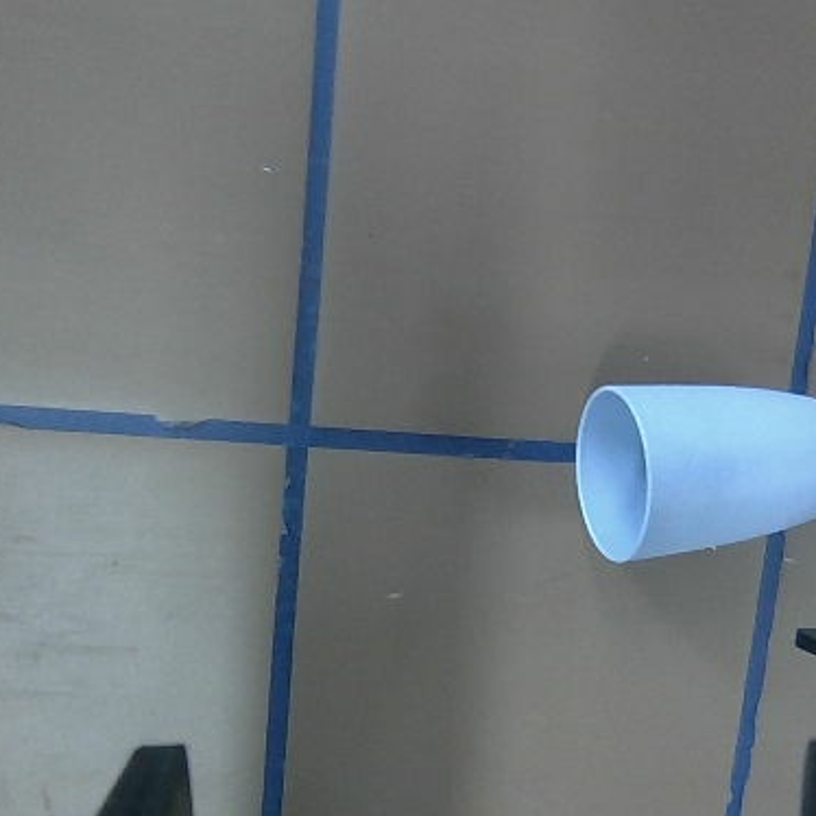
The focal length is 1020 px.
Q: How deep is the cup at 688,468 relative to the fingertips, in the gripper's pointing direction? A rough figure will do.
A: 26 cm
